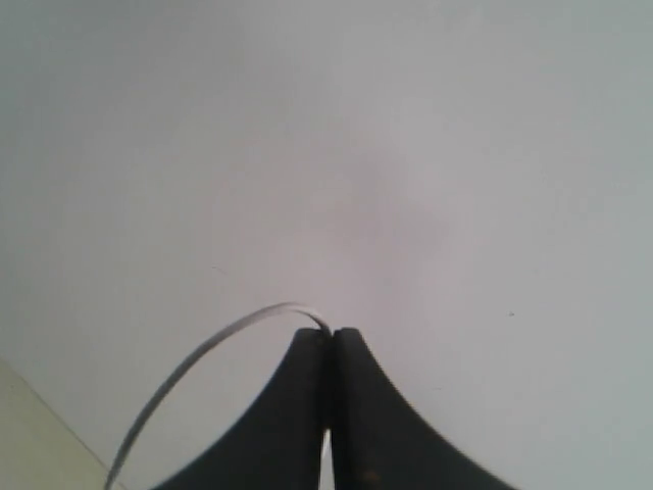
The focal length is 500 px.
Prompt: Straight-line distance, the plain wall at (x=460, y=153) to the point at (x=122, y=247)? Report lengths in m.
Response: Straight line: 0.472 m.

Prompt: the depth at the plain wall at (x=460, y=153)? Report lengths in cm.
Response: It's roughly 51.1 cm from the lens.

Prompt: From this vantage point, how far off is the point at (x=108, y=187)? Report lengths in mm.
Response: I'd estimate 705 mm.

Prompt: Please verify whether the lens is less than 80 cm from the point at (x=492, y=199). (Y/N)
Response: Y

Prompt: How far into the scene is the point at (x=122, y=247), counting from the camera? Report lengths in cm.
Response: Around 70.3 cm.

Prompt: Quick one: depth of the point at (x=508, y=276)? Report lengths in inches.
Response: It's roughly 19.8 in from the lens.

